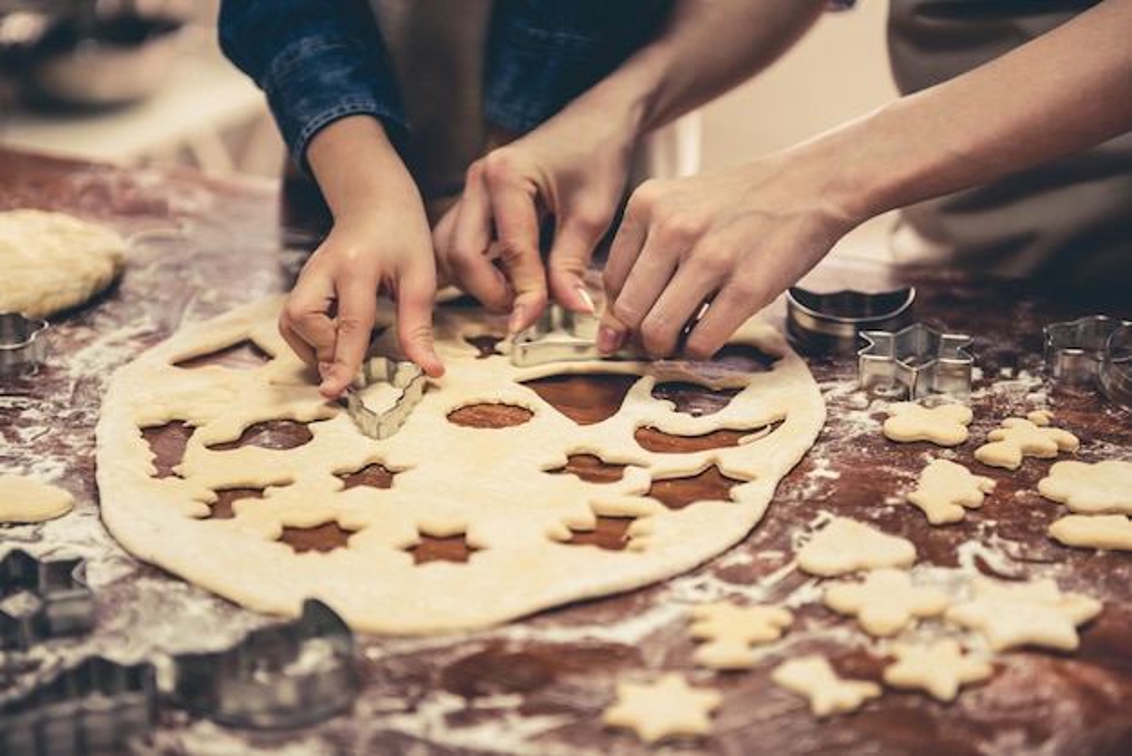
object length the star-shaped cutout @ x=1024, y=614: 7.2 centimetres
the star-shaped cutout @ x=1024, y=614 vs the round cookie cutter @ x=845, y=317 farther: the round cookie cutter
the round cookie cutter @ x=845, y=317 len: 7.8 centimetres
